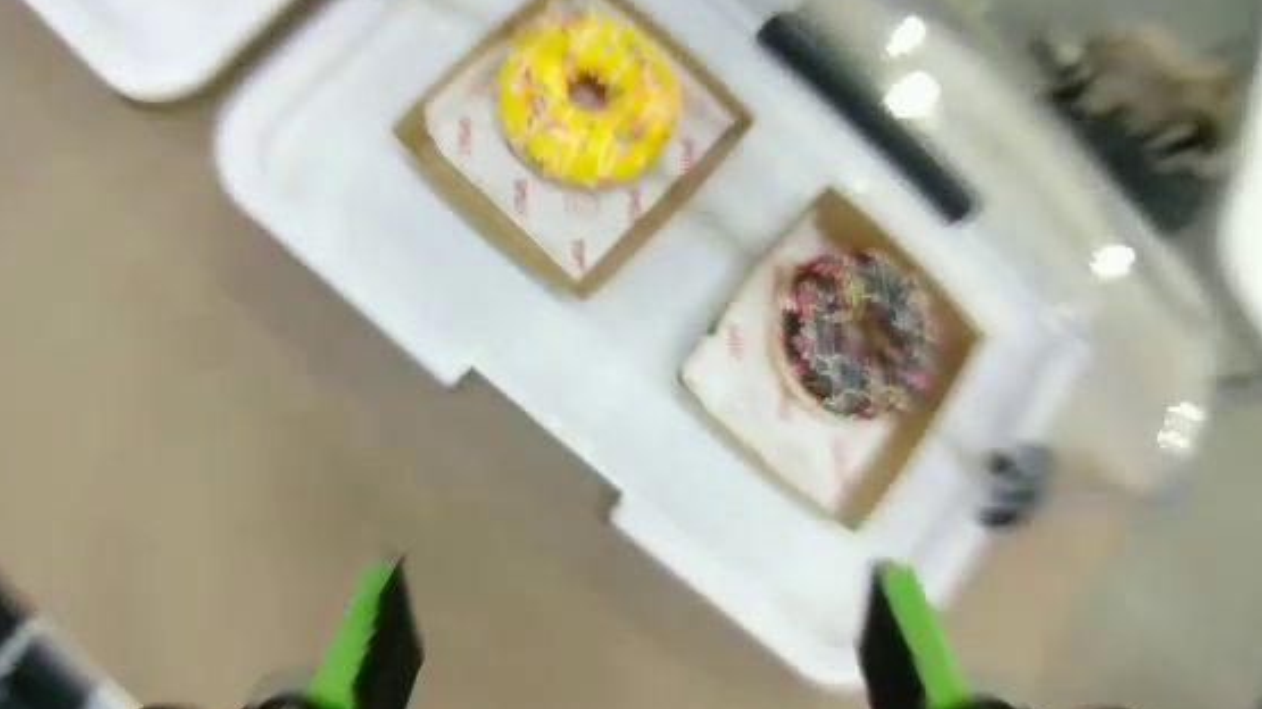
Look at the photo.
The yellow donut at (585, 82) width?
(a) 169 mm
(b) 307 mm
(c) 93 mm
(c)
